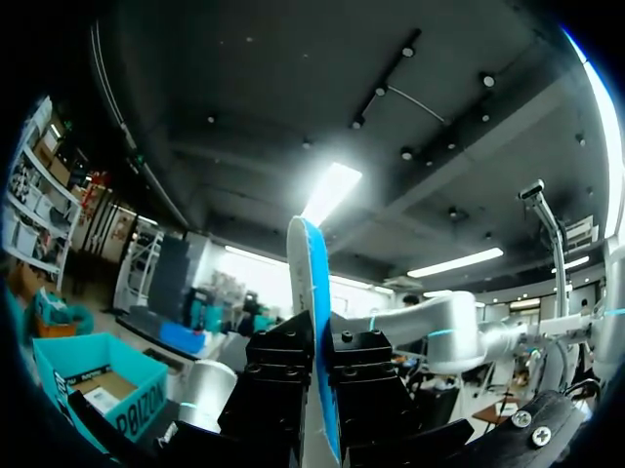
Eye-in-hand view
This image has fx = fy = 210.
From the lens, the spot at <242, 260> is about 4.41m away.
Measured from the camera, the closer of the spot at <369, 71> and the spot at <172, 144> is the spot at <369, 71>.
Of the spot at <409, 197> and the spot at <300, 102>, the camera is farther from the spot at <409, 197>.
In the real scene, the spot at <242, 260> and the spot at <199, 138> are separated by 2.91m, point to point.
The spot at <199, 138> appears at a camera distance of 2.11m.
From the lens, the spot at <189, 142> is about 2.18m away.
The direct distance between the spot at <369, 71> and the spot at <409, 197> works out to 1.40m.
